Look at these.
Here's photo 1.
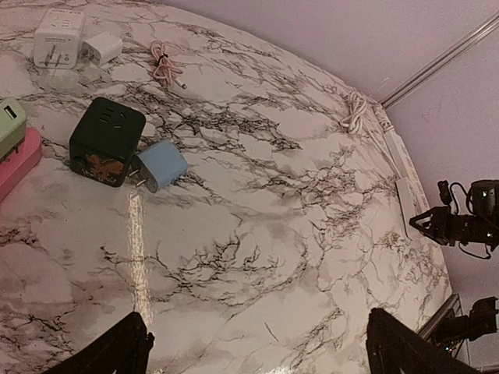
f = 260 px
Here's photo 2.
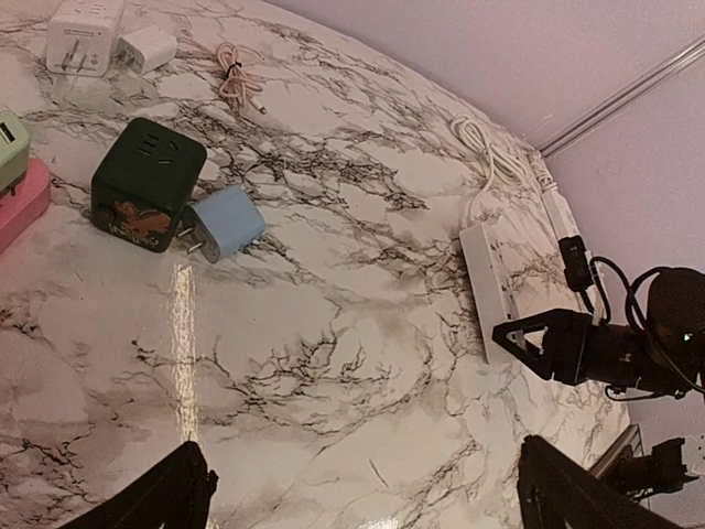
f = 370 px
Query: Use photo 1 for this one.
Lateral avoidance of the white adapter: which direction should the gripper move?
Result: Right.
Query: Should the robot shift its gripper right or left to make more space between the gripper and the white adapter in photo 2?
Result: Right.
